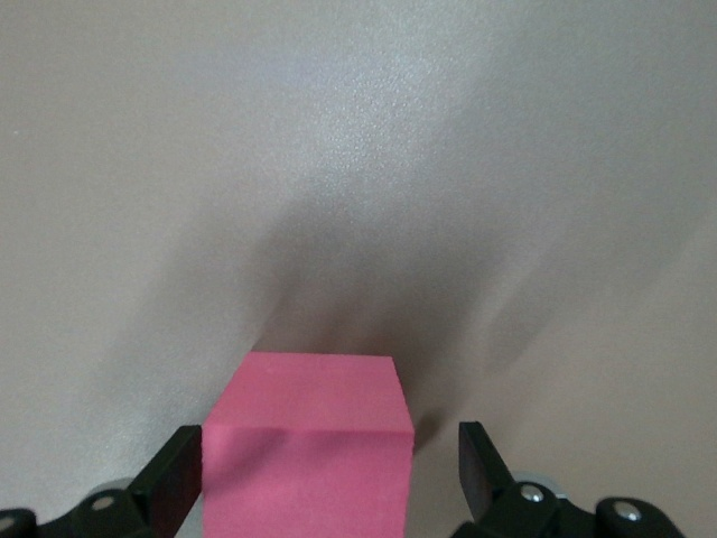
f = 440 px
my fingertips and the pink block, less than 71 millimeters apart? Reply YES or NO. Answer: YES
